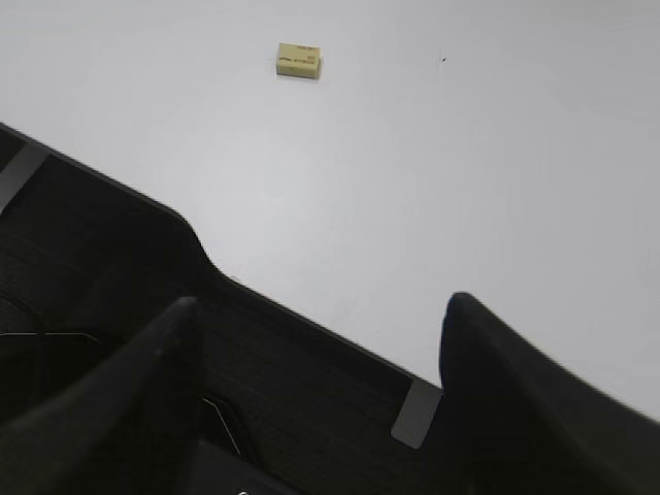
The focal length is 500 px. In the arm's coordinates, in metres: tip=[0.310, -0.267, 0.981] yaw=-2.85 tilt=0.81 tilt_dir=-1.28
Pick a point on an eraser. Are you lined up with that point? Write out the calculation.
Eraser: at (299, 61)
Where the gripper would land if lowered straight down: (316, 419)
Gap right in the picture ≈ -0.014 m
Gap up in the picture ≈ 0.235 m
Picture right, in the arm's axes = (cos(yaw), sin(yaw)) = (cos(-2.85), sin(-2.85)) = (-0.958, -0.287)
Picture up, in the arm's axes = (-sin(yaw), cos(yaw)) = (0.287, -0.958)
Move = gap right × picture right + gap up × picture up = -0.014 × (-0.958, -0.287) + 0.235 × (0.287, -0.958) = (0.081, -0.221) m
Target = tip + move = (0.310, -0.267) + (0.081, -0.221) = (0.391, -0.488) m
Length of the move = √(0.081² + (-0.221)²) = 0.235 m
Lined up (within 0.02 m)? 0.235 ≥ 0.02, so no
